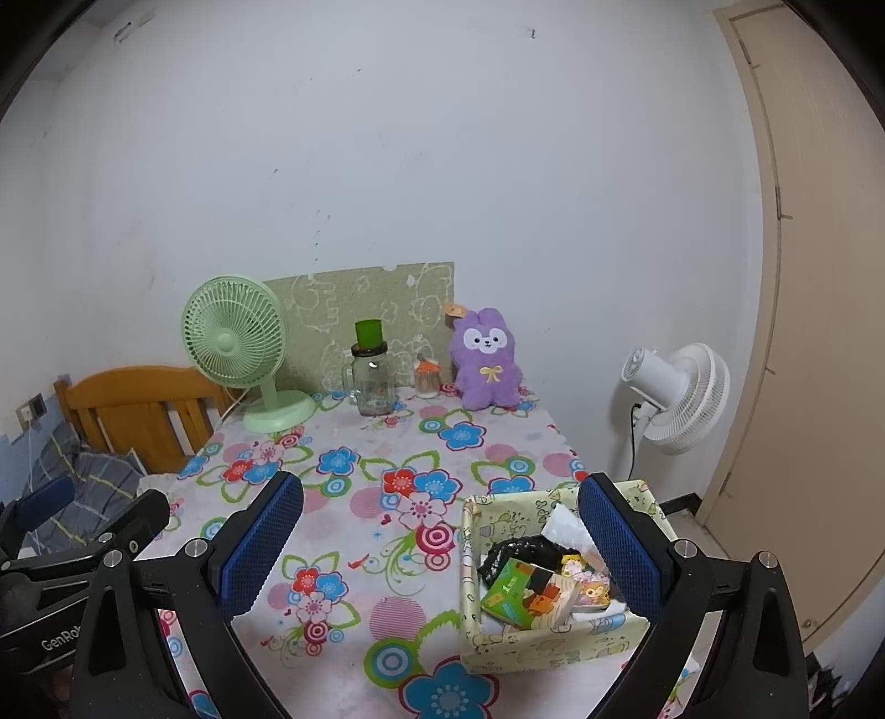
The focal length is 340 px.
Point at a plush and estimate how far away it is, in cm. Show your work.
Pixel: (487, 360)
Endpoints: (455, 366), (515, 355)
Apparent size = sqrt((515 - 455)^2 + (366 - 355)^2) = 61 px
True size: about 12.6 cm
Depth = focal length * true size / apparent size = 340 * 12.6 / 61 = 70.2 cm
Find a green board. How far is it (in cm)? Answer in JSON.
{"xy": [360, 310], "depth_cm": 73.7}
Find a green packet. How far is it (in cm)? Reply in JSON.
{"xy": [526, 595], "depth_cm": 23.2}
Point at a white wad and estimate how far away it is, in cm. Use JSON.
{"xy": [565, 526], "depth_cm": 28.1}
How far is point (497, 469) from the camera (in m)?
0.503
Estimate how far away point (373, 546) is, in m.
0.372
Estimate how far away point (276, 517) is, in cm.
8.9
